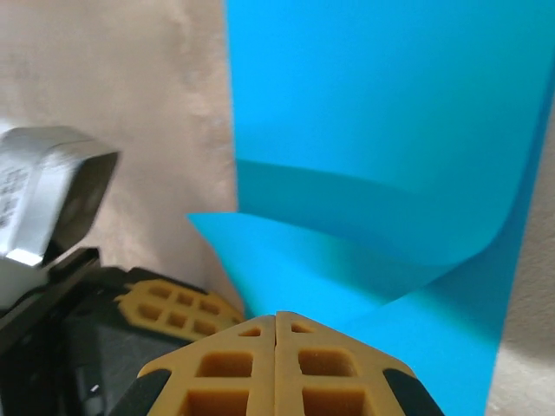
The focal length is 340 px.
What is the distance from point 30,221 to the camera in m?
0.113

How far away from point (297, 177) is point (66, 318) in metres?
0.100

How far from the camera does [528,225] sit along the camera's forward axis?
7.7cm

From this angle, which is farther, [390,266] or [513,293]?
[390,266]

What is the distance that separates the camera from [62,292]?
0.136m

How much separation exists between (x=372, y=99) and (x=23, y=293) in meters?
0.154

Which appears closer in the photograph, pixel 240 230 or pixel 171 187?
pixel 240 230

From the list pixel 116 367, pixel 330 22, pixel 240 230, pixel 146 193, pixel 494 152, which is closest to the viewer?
pixel 494 152

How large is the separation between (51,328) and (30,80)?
0.314 meters

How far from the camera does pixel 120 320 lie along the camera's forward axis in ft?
0.418

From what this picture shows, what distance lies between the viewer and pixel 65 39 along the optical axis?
0.799 feet

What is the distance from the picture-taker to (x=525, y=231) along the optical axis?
77 millimetres

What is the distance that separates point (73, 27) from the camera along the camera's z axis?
22.8 cm

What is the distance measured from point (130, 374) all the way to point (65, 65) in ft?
0.779

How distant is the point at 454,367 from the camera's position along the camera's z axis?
0.096 meters

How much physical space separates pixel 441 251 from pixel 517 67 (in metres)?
0.047

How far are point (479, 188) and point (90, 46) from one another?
9.30 inches

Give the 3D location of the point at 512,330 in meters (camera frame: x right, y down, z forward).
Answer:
(0.059, 0.031, 0.084)

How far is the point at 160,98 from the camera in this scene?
172 mm

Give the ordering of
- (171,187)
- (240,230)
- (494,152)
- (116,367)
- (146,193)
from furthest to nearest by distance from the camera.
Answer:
(146,193) > (171,187) > (240,230) > (116,367) > (494,152)

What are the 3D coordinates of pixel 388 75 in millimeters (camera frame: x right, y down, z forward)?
(30, -35, 91)

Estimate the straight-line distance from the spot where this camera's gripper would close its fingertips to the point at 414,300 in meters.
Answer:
0.041

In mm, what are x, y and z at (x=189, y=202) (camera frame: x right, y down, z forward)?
(-44, -2, 176)

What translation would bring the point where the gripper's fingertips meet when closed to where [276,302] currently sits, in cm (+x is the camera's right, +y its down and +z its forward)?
(0.0, 0.7, 5.1)

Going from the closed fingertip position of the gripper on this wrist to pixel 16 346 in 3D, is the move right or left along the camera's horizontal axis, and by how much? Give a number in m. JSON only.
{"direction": "left", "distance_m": 0.080}

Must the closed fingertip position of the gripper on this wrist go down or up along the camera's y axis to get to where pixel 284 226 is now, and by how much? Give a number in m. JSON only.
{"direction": "up", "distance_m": 0.026}
